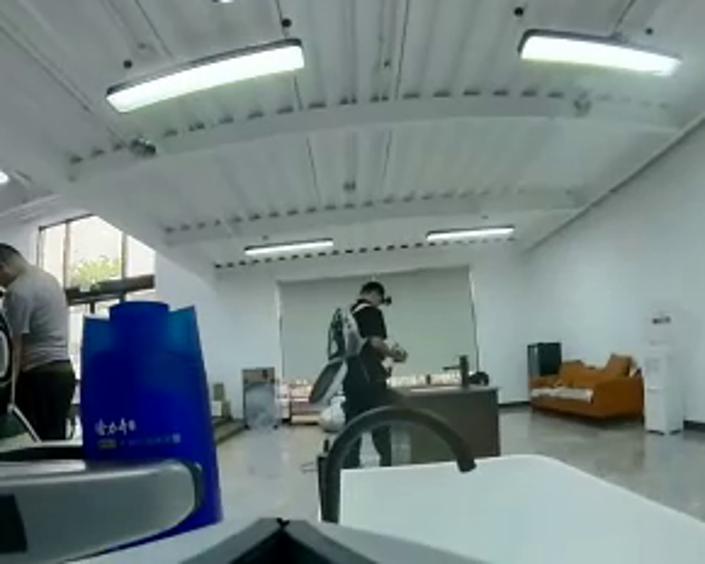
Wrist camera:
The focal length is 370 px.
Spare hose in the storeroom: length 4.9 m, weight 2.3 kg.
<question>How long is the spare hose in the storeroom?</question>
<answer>The spare hose is 4.9 m long.</answer>
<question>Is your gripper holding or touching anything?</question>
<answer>No, your gripper doesn't appear to be holding anything.</answer>
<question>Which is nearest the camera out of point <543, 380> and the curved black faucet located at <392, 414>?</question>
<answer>the curved black faucet located at <392, 414></answer>
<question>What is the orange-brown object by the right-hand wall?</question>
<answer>A sofa</answer>
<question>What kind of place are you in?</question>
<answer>You are in a large indoor room with white walls, a corrugated white ceiling and a shiny floor.</answer>
